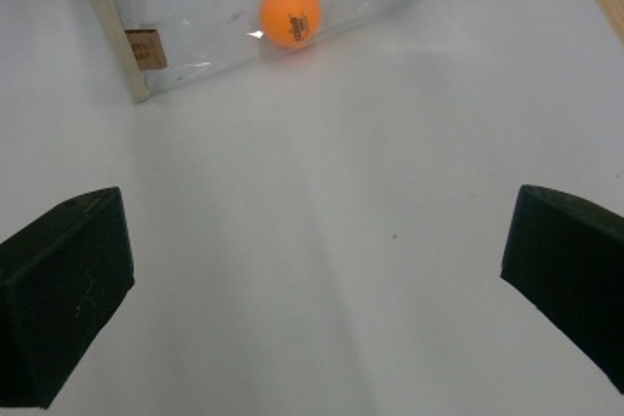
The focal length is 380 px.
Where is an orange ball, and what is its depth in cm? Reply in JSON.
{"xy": [299, 20], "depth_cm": 24.8}
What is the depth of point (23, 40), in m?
0.274
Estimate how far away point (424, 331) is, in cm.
23.2
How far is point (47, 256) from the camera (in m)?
0.062
